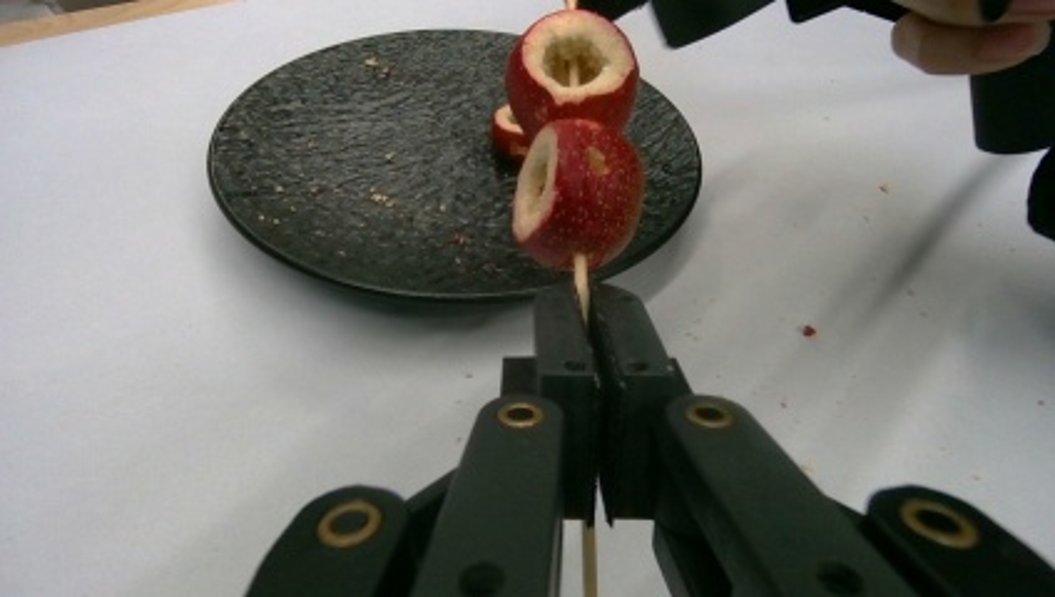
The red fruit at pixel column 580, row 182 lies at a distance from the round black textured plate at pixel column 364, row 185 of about 15 cm.
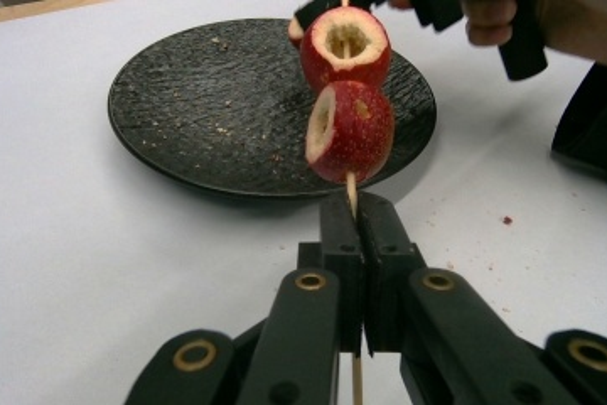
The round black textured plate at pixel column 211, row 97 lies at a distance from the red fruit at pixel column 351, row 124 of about 17 cm.
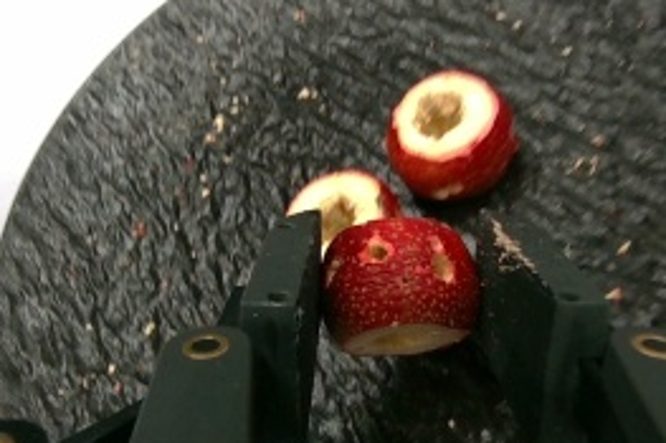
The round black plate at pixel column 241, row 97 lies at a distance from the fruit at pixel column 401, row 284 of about 12 cm.
